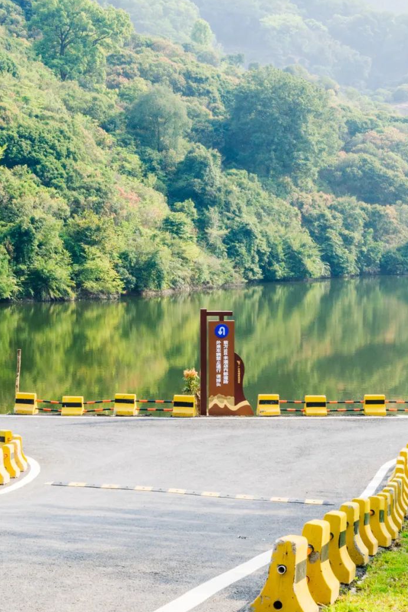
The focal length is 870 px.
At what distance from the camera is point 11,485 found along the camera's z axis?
14.8 m

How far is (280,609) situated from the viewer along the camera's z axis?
20.7 ft

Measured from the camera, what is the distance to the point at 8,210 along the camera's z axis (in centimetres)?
6430

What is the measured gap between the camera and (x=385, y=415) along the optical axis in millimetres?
24063

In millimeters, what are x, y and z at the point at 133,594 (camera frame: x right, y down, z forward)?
(-586, 2406, 7211)

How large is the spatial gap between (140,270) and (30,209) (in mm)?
11465

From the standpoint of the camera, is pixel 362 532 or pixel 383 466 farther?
pixel 383 466

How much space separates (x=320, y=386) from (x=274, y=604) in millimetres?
27203

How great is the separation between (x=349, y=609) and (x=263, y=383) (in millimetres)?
26268

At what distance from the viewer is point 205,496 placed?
14019 mm

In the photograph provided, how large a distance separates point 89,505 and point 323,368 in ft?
84.0

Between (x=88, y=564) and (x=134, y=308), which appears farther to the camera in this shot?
(x=134, y=308)

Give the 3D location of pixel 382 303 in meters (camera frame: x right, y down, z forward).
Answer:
(13.92, -0.15, 67.76)

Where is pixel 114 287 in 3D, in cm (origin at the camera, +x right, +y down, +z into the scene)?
(-702, -141, 6891)

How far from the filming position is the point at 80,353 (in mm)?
39829

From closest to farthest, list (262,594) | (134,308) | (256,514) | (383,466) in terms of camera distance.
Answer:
(262,594), (256,514), (383,466), (134,308)

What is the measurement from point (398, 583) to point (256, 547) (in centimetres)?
198

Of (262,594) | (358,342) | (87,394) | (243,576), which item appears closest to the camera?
(262,594)

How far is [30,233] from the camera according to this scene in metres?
63.2

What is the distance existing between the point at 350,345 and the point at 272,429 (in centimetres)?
2475

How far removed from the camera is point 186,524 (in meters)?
11.1

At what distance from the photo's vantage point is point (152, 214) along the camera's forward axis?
7936 centimetres
